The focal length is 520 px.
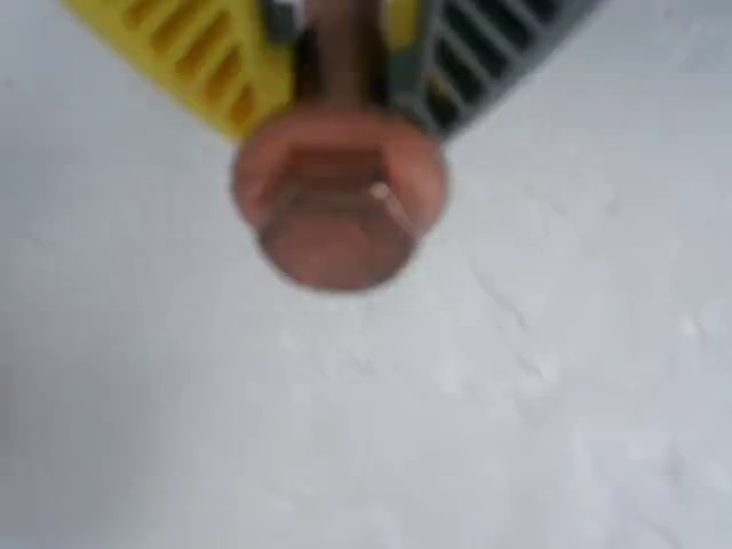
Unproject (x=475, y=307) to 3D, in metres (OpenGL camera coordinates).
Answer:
(0.043, -0.014, -0.183)

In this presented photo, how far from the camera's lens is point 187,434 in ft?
0.671

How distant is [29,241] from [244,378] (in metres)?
0.085

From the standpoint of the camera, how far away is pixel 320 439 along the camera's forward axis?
20.7 centimetres

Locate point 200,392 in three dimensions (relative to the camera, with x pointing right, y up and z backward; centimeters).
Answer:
(-5.8, -4.7, -19.6)

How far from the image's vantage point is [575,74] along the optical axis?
150 mm

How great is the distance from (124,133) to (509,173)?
0.117 meters

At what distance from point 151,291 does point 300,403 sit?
69mm

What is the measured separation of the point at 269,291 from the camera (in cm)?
17.8

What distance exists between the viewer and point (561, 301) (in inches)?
7.19

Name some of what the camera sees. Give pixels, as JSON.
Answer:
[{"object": "copper bolt", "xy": [336, 206]}]

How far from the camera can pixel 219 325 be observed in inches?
7.23

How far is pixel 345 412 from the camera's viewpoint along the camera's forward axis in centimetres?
20.2

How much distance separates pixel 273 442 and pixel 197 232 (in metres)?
0.091

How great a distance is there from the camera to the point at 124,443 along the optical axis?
0.677ft
